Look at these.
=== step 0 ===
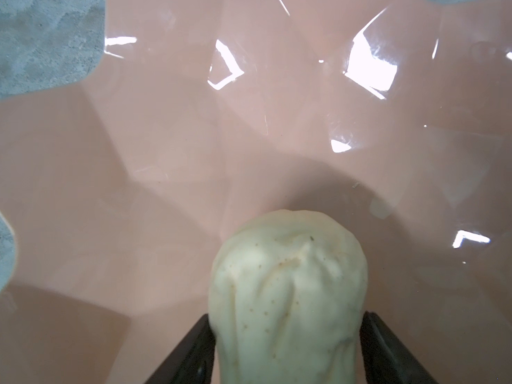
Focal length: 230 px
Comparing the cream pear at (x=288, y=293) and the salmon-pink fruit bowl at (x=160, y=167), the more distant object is the salmon-pink fruit bowl.
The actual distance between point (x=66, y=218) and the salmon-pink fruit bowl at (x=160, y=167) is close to 1.8 in.
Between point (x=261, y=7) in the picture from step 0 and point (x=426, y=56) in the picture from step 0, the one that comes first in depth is point (x=426, y=56) in the picture from step 0.
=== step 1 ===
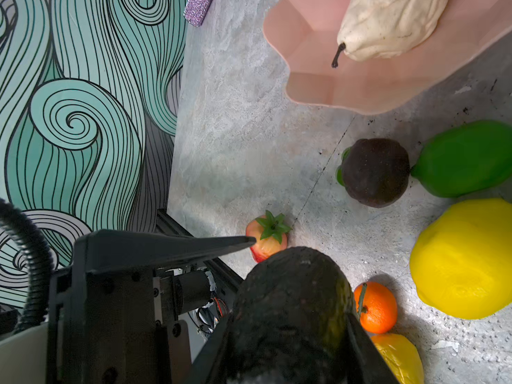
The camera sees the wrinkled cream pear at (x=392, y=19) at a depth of 6.3 in.
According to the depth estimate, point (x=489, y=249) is 4.8 in from the camera.
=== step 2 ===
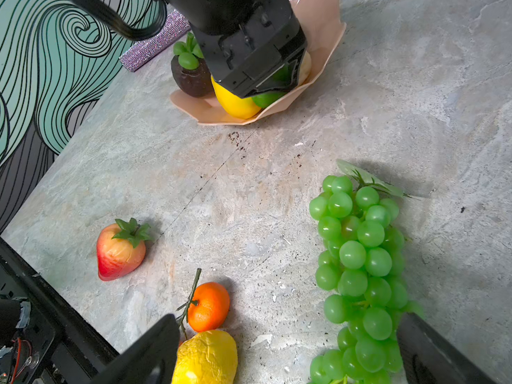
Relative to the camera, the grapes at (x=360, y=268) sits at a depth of 5.9 in.
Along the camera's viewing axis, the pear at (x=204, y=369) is 7.2 in out.
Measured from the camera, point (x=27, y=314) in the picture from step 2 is 14.8 in away.
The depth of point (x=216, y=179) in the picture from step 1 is 18.6 in.
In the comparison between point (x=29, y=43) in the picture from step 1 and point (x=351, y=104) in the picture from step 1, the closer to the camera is point (x=351, y=104) in the picture from step 1.
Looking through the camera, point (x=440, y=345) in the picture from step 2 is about 2.6 in away.
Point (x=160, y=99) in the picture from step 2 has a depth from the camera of 19.8 in.
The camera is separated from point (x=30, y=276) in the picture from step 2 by 17.2 in.
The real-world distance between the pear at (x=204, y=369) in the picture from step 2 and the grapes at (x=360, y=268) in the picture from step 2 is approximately 5.3 in.
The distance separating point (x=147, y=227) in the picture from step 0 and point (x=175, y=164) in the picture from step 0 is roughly 1.4 in.
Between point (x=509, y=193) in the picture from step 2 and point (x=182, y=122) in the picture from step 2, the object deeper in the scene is point (x=182, y=122) in the picture from step 2.
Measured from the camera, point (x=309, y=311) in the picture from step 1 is 2.9 in away.
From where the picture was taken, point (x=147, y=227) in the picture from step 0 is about 5.4 in away.
